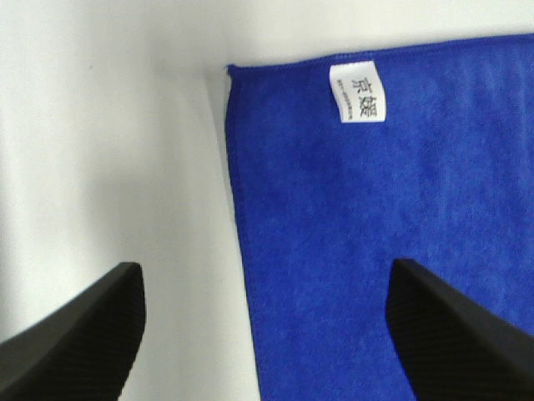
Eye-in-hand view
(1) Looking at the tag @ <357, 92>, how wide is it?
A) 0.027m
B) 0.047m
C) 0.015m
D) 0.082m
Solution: A
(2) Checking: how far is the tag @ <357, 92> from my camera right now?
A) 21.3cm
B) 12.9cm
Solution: A
